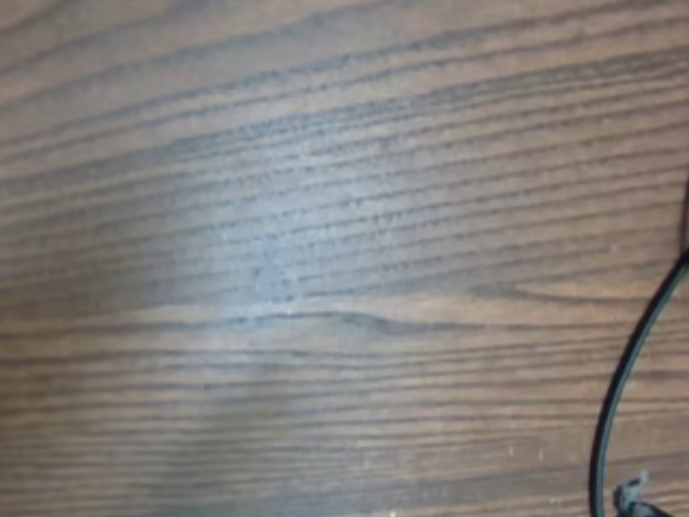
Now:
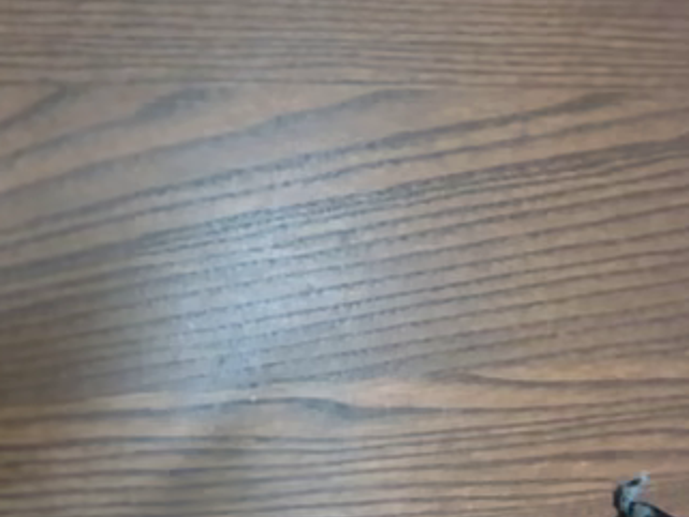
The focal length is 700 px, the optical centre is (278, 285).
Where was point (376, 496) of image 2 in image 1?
[416, 414]
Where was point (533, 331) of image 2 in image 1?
[584, 245]
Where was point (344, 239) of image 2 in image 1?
[385, 146]
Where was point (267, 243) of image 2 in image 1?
[303, 150]
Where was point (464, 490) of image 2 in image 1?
[507, 408]
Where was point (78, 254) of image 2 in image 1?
[106, 161]
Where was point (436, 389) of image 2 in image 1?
[480, 305]
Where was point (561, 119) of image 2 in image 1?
[620, 16]
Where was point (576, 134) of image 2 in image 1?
[636, 33]
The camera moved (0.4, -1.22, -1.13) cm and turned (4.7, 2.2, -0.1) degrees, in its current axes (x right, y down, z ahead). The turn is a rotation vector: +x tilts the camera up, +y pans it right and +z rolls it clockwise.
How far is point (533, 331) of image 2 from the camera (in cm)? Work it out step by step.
In image 1: (584, 245)
Lens distortion: small
Corrected for the turn = (584, 245) rotated by (-4.7, -2.2, 0.1) degrees = (552, 303)
Shift in y = 303 − 331 = -28 px
Pixels from centre = 303 − 285 = 18 px
Depth = (focal length × move down − pixels from centre × move ahead) / shift = (700 × (-1.22) − 18 × (-1.13)) / (-28) = (-854 − (-20.34)) / (-28) = -833.66 / (-28) = 29.8 cm
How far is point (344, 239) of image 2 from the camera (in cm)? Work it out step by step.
In image 1: (385, 146)
Lens distortion: small
Corrected for the turn = (385, 146) rotated by (-4.7, -2.2, 0.1) degrees = (357, 206)
Shift in y = 206 − 239 = -33 px
Pixels from centre = 206 − 285 = -79 px
Depth = (focal length × move down − pixels from centre × move ahead) / shift = (700 × (-1.22) − (-79) × (-1.13)) / (-33) = (-854 − 89.27) / (-33) = -943.27 / (-33) = 28.6 cm
